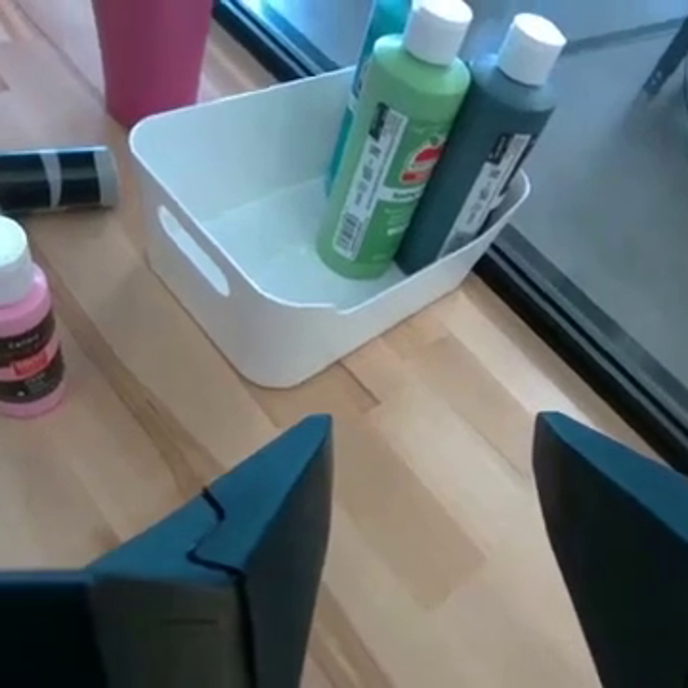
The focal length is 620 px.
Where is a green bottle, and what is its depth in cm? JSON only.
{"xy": [415, 86], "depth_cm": 28.9}
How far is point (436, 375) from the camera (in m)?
0.367
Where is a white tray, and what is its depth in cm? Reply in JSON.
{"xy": [232, 153], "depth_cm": 36.1}
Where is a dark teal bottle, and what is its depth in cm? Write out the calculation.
Location: (509, 107)
Edge pixels: (452, 136), (521, 163)
Size in pixels = √((521 - 452)² + (163 - 136)²) = 74 px
Real size ≈ 4.0 cm
Distance = focal length · real size / size in pixels = 620 · 4.0 / 74 = 33.5 cm
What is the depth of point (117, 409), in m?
0.298
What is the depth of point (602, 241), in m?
1.964
